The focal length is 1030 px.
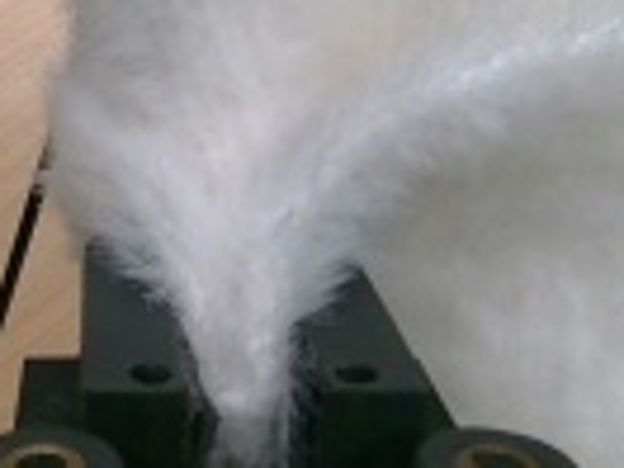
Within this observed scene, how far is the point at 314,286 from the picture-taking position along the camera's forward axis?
9.6 centimetres

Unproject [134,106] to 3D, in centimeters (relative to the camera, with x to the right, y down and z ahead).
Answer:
(-1.8, -1.3, 10.1)

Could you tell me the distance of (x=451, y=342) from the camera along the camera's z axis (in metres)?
0.108

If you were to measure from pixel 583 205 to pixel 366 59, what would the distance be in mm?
24

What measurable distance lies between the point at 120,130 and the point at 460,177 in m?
0.033

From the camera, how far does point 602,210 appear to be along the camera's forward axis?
0.099 meters

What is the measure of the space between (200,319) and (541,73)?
36 millimetres

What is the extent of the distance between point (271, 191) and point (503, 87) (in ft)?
0.072

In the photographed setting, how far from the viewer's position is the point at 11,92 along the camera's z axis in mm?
405

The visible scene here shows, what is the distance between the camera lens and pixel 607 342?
10.4 centimetres

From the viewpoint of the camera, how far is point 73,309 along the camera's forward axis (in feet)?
1.113

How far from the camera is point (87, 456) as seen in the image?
7.1 cm

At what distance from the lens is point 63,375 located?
92 mm

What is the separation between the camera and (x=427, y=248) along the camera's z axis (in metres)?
0.103

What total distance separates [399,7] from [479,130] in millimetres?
19

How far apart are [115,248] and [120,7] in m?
0.023

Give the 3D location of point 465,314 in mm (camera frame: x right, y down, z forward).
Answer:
(14, 8, 106)

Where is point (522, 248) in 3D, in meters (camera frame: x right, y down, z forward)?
(0.019, 0.001, 0.102)
